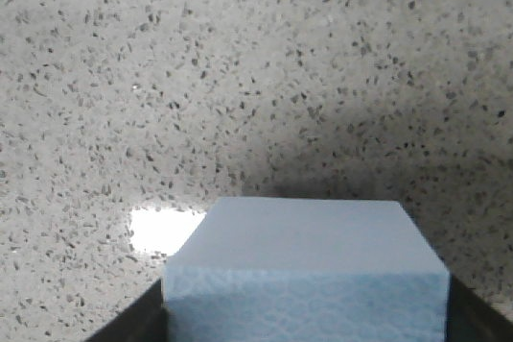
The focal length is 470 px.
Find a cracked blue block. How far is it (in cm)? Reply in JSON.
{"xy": [308, 304], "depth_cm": 10.1}
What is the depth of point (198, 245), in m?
0.110
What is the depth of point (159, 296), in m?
0.097
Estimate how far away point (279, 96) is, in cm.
16.2
